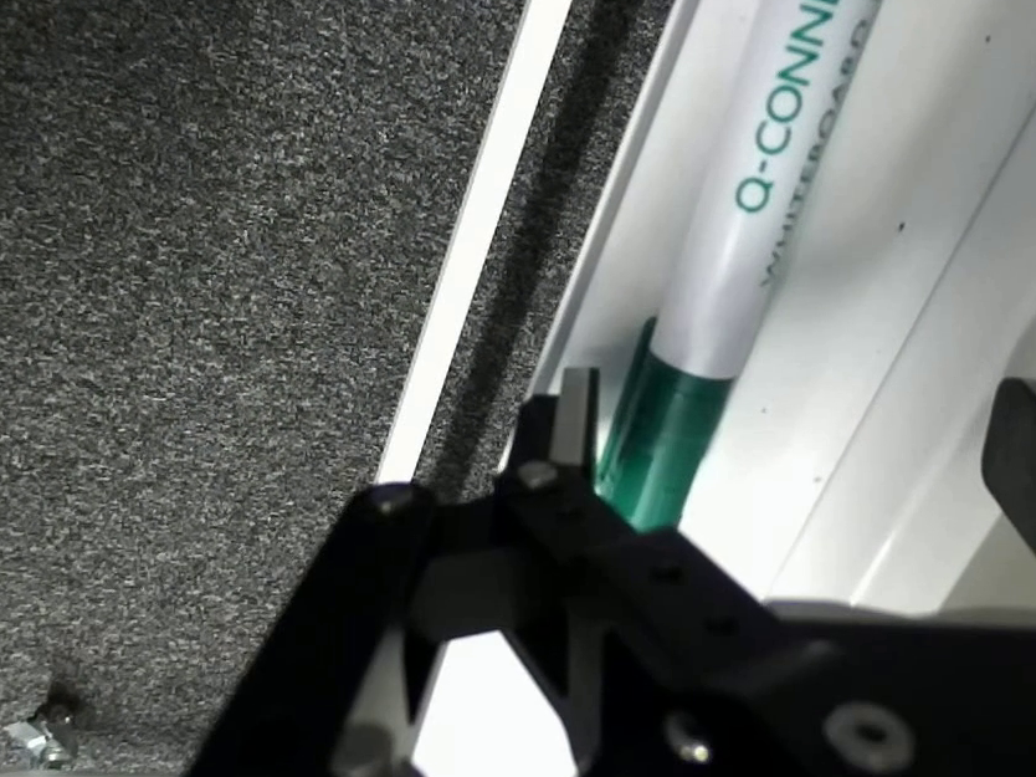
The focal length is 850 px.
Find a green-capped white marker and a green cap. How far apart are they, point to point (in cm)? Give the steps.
Green-capped white marker: at (651, 471), depth ≈ 17.2 cm
Green cap: at (673, 403), depth ≈ 16.3 cm
Gap across the image ≈ 1.5 cm
Depth gap = 17.2 − 16.3 = 0.9 cm
Total distance = √(gap across the image² + depth gap²) = √(1.5² + 0.9²) = 1.7 cm
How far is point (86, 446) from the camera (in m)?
0.831
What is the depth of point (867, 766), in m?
0.067
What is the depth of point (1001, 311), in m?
0.168
